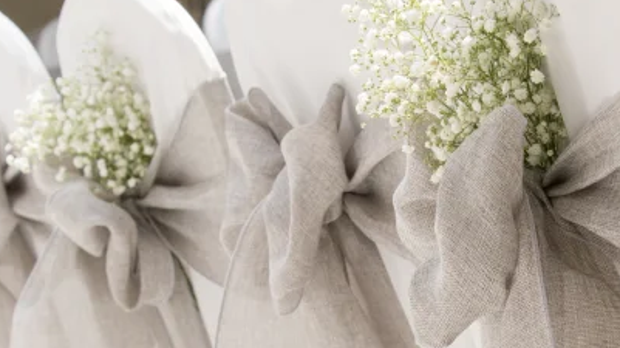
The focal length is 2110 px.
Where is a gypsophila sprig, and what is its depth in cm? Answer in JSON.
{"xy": [455, 58], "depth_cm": 156.4}
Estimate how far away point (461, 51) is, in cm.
155.8
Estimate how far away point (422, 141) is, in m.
1.613
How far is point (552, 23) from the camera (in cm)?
152.7
